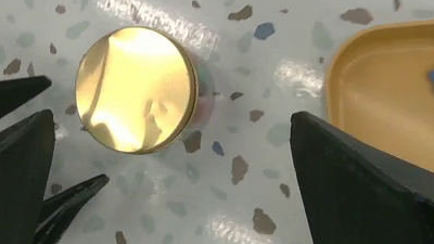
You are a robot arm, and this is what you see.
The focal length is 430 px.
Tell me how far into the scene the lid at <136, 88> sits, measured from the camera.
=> 0.271m
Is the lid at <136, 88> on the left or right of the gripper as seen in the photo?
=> Left
